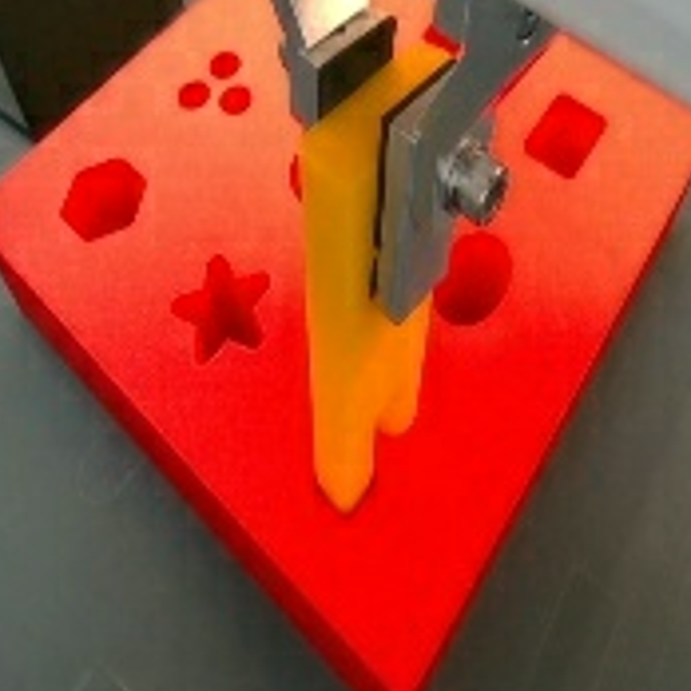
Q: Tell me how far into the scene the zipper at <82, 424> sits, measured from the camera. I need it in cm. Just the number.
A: not in view
Q: what is distance of the spot at pixel <172, 172> to the camera
I need it in cm. Just the number.
A: 26.0
Q: From this vantage point, how far off is the spot at pixel <240, 442>? I need it in cm. Just the number.
A: 20.9
